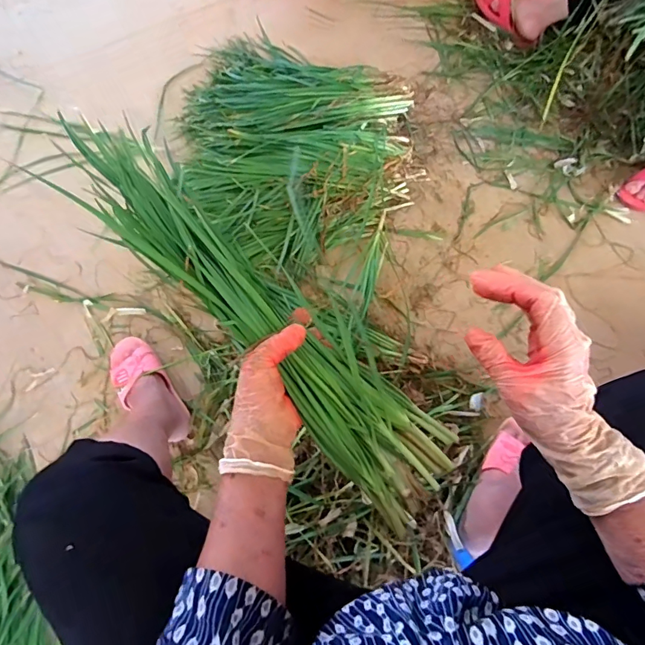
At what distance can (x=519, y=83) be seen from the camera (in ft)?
3.753

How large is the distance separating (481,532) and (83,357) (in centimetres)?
82.9

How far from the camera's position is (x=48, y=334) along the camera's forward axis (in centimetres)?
92.7

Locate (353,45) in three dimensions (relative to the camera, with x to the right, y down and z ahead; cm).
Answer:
(9.5, -84.2, 128.7)

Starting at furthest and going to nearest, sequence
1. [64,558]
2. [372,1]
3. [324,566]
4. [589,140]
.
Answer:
1. [372,1]
2. [589,140]
3. [324,566]
4. [64,558]

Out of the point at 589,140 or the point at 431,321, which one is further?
the point at 589,140

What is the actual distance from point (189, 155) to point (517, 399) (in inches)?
39.85

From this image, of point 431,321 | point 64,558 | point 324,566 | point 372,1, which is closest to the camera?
point 64,558

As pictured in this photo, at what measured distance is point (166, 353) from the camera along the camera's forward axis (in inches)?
35.06

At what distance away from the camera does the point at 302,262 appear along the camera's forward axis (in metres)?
0.946

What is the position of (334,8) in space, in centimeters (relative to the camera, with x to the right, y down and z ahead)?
(3.7, -99.6, 134.2)

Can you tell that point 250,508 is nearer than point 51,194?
Yes

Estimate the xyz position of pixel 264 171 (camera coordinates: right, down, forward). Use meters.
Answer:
(-0.132, -0.346, 0.968)

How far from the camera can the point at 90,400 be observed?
0.864m

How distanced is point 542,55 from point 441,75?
262 millimetres

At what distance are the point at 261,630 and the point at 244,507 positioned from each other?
0.297ft

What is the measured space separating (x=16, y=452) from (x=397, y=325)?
2.615 feet

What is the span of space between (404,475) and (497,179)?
845mm

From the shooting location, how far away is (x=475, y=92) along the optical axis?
114.5 cm

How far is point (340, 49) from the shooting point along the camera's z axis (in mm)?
1284

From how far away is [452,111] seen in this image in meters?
1.132

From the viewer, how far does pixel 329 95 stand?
3.245 feet

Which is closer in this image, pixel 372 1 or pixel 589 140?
pixel 589 140
